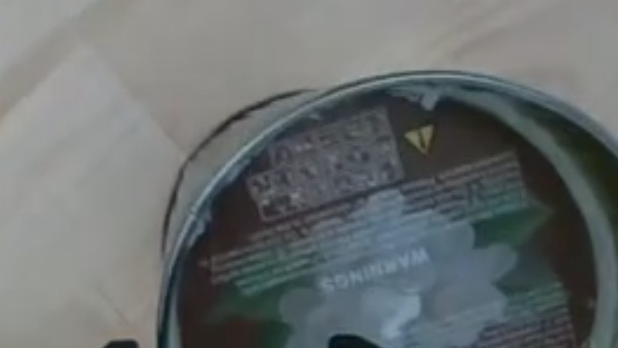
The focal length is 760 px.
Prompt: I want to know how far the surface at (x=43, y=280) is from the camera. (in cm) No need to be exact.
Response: ~18 centimetres

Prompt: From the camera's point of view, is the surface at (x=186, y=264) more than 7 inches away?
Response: No

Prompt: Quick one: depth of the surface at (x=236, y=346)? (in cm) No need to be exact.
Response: ~12 centimetres

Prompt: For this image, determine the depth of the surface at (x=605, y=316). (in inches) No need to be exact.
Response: ~5 inches

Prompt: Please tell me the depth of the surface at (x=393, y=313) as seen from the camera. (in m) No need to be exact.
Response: ~0.12 metres

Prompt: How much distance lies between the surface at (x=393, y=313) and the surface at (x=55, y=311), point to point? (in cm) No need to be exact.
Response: ~10 centimetres

